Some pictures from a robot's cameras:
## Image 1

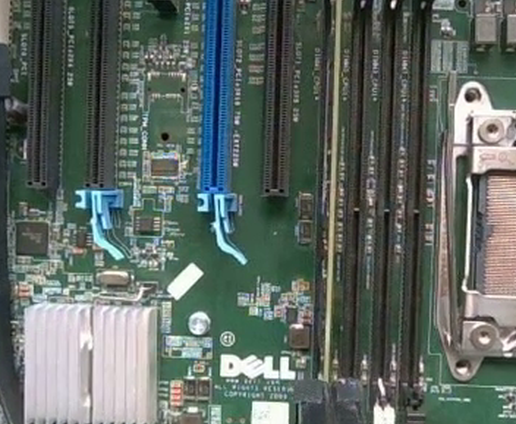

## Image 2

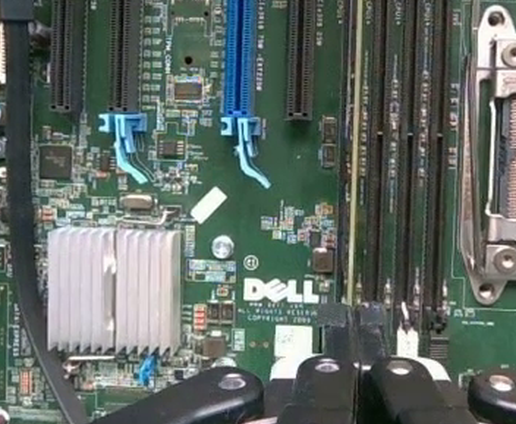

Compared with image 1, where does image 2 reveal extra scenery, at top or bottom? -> Bottom.
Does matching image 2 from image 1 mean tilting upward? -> No.
